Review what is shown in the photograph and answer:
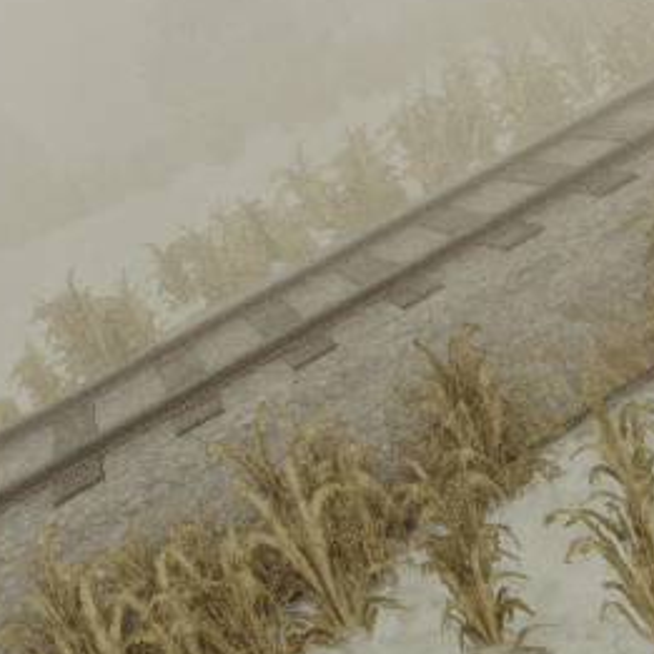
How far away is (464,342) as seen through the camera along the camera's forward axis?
18.4 feet

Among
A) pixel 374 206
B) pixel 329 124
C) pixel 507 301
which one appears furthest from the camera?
pixel 329 124

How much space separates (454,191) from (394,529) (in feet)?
16.8

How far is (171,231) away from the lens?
2126 cm

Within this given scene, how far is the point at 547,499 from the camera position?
20.3 feet

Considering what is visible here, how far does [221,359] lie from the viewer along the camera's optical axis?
878 centimetres

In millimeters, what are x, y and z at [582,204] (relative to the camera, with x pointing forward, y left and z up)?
(8408, -2641, 1342)

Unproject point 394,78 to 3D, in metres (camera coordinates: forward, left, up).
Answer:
(22.90, -1.95, 7.42)

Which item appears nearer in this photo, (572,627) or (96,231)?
(572,627)

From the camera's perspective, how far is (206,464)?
713 centimetres

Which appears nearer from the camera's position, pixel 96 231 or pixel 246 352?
pixel 246 352

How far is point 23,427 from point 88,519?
248 cm

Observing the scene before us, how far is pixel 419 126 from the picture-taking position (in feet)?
44.4

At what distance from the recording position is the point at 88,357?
11380mm

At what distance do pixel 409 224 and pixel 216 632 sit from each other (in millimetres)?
5890

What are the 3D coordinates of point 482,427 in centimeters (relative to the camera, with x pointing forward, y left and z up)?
(584, -106, -64)

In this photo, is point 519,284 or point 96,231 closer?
point 519,284

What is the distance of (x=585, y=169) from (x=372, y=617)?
5381 mm

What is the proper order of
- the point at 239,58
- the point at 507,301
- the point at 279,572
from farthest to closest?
the point at 239,58
the point at 507,301
the point at 279,572

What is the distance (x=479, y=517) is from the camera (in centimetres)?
565
